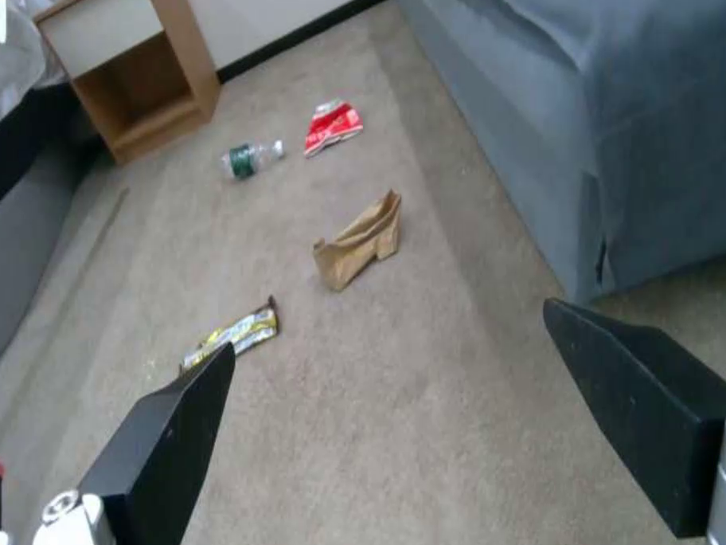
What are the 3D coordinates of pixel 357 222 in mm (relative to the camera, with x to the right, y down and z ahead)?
(-9, -68, 710)

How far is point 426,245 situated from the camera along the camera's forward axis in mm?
696

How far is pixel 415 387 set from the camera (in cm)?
53.7

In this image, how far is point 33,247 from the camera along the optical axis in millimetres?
1169

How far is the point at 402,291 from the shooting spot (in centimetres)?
65.0

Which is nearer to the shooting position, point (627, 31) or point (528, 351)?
point (627, 31)

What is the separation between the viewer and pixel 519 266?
600 mm

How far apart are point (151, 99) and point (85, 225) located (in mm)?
619

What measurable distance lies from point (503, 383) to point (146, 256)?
0.926 meters

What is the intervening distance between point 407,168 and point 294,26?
1.090 m

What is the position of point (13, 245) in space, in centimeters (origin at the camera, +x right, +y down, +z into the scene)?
(-98.6, -5.7, 109.5)

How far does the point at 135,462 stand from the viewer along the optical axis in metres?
0.076

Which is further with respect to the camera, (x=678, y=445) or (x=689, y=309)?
(x=689, y=309)

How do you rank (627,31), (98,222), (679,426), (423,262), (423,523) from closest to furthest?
(679,426), (627,31), (423,523), (423,262), (98,222)

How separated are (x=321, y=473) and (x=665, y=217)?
0.439m

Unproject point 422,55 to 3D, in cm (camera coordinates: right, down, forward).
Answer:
(18.1, -49.8, 119.0)

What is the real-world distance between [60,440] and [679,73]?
0.974m

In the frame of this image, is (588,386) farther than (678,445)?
Yes

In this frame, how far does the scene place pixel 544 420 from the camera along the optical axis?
0.457 meters

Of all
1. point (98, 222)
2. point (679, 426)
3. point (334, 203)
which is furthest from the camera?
point (98, 222)

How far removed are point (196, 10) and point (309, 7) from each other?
46.1 cm

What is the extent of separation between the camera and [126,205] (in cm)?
127.8

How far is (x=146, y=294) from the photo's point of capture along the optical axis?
2.998ft
